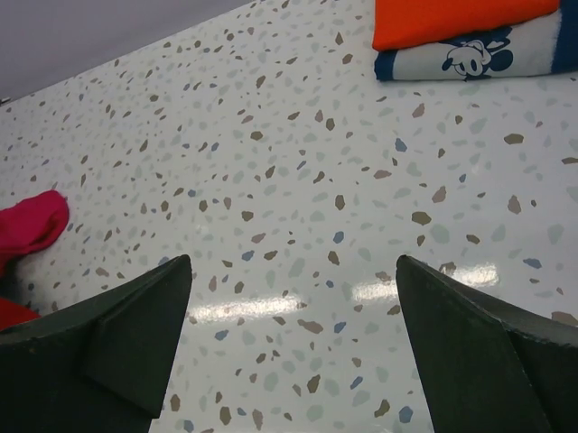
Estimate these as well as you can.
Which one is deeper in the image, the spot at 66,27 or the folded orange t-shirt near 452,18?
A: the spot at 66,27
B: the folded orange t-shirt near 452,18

A

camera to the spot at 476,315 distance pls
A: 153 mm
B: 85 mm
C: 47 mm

B

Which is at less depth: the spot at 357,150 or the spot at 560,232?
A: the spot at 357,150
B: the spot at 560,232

B

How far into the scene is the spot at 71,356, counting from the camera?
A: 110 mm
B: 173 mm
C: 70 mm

C

